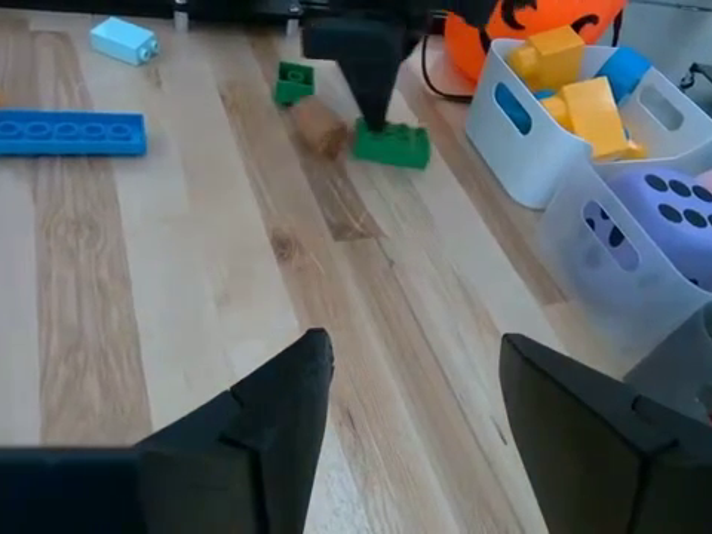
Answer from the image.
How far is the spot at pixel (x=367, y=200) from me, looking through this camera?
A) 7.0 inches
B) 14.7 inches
B) 14.7 inches
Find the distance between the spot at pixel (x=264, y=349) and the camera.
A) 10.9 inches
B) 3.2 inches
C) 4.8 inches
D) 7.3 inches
A) 10.9 inches
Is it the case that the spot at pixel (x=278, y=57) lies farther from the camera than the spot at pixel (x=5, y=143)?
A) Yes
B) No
A) Yes
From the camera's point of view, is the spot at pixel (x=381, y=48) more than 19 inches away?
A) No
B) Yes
A) No
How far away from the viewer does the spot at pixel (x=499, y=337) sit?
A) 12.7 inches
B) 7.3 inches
A) 12.7 inches
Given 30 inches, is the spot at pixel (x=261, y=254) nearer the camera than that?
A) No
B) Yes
B) Yes
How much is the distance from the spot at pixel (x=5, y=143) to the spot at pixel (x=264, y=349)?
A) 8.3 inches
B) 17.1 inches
A) 8.3 inches
